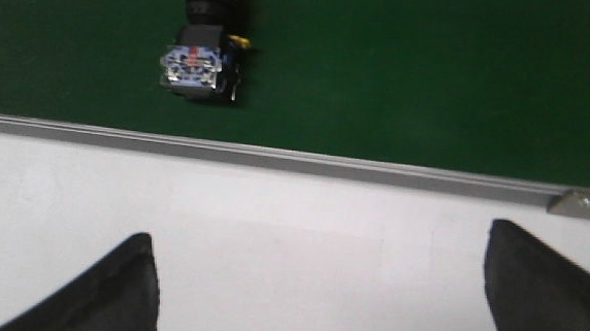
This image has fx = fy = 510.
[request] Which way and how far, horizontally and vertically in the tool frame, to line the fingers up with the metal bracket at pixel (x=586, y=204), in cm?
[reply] right: 13.2, then down: 5.7
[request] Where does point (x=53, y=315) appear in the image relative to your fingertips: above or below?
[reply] below
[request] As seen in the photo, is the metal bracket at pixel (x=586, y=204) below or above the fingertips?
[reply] above
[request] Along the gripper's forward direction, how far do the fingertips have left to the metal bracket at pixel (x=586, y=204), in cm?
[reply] 13.1
